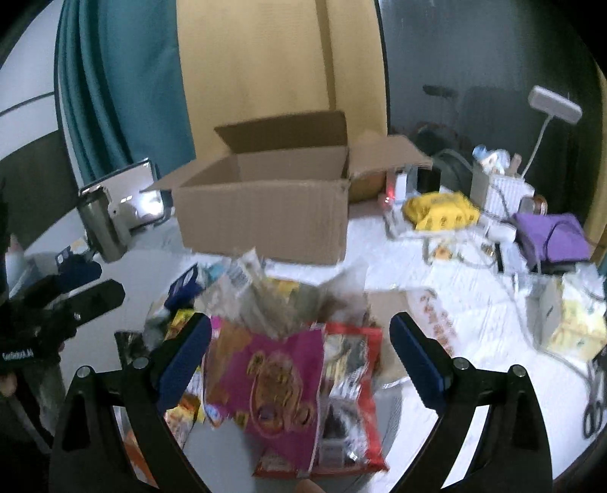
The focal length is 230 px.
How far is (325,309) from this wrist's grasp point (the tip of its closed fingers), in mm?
109

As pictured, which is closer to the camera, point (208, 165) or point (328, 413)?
point (328, 413)

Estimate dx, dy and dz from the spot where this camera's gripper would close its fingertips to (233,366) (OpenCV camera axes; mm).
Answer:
(-50, 51, 24)

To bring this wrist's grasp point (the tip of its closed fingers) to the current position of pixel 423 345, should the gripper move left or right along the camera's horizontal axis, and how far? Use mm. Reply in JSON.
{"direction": "right", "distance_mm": 47}

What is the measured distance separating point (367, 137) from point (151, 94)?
539 mm

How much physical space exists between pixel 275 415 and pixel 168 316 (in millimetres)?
183

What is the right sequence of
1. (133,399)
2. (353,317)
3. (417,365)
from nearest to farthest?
(133,399), (417,365), (353,317)

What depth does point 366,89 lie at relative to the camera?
349mm

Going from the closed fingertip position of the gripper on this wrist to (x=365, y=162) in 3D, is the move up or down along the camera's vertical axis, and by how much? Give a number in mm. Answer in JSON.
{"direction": "up", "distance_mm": 159}

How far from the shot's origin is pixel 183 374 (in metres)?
0.073

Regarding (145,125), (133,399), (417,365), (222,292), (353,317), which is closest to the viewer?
(133,399)

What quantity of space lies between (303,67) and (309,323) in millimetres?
492

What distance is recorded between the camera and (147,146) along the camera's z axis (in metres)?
0.481

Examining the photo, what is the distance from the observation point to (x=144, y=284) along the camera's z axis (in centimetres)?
33.7

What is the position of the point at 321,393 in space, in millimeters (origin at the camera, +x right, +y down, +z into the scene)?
(16, 111, 154)

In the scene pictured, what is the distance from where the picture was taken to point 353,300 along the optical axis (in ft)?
0.748

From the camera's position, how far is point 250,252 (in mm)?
272

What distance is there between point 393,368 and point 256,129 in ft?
1.462

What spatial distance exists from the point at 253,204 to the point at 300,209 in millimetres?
62

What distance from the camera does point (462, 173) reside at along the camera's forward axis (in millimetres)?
630

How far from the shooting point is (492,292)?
0.241 meters

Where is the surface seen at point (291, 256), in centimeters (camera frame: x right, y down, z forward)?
(-1.2, 1.1, 33.0)

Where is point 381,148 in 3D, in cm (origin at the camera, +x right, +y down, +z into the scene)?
(13.6, -16.5, 34.8)

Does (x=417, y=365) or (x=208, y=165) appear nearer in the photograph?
(x=417, y=365)

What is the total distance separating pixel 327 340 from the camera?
204mm

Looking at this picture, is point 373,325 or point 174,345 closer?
point 174,345

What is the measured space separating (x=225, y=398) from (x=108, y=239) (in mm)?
449
